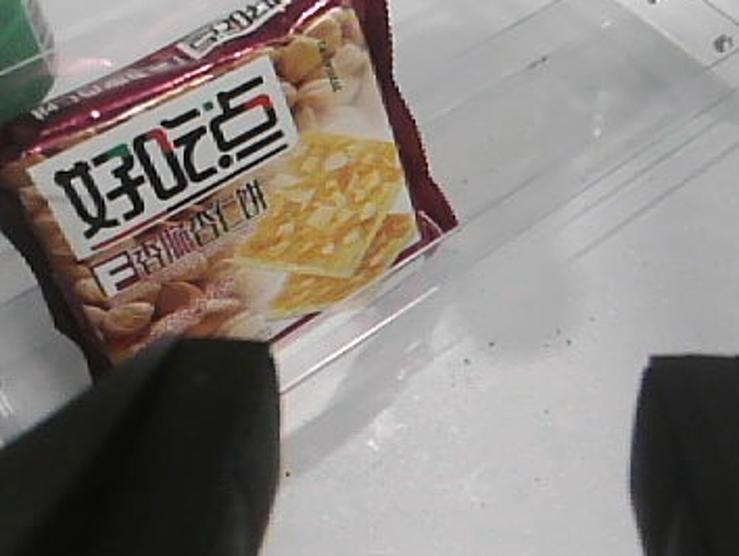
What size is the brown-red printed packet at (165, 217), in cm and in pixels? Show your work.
Actual size ~ 13.3 cm
Endpoints: (37, 280), (404, 103)
Size in pixels = sqrt((404 - 37)**2 + (280 - 103)**2) = 407 px
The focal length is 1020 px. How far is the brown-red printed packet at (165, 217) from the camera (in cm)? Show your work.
Distance from the camera = focal length * actual size / size in pixels = 1020 * 13.3 / 407 = 33.3 cm
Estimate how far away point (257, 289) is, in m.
0.353
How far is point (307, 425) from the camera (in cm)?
37.2
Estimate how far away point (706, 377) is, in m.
0.106
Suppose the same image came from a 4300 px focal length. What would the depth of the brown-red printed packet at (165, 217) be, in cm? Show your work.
Distance from the camera = focal length * actual size / size in pixels = 4300 * 13.3 / 407 = 140.5 cm
